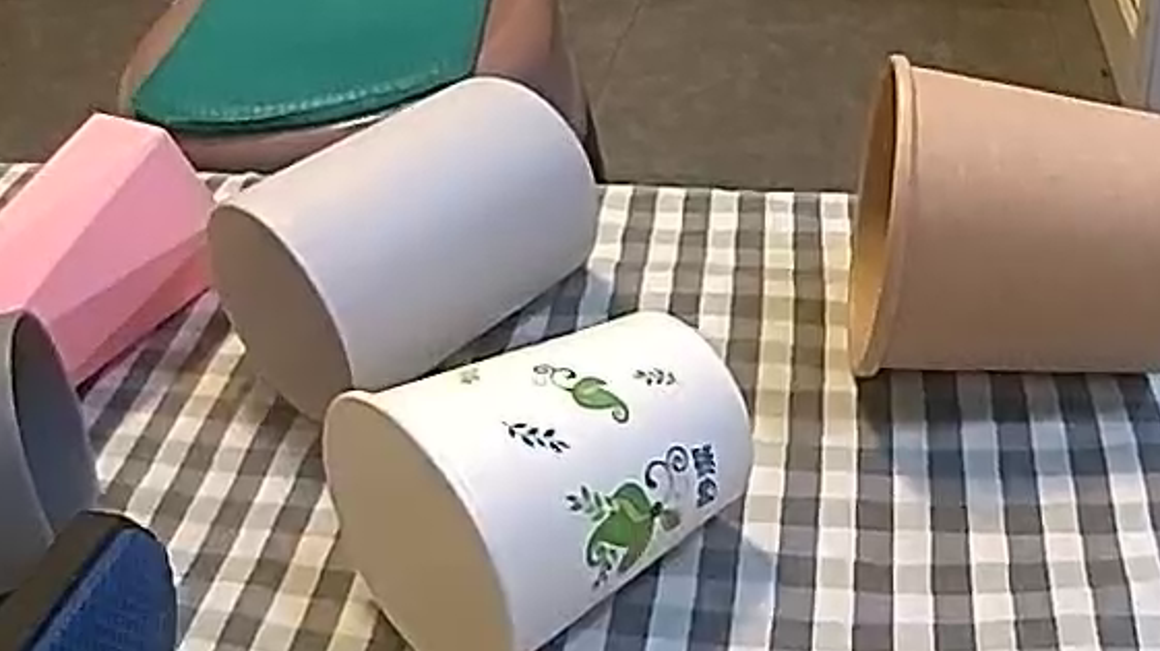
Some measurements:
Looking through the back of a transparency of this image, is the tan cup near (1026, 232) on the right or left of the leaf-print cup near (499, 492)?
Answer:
left
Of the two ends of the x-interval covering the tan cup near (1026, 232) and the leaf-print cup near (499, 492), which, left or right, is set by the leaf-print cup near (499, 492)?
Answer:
left
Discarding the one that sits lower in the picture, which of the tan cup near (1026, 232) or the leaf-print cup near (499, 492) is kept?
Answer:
the tan cup
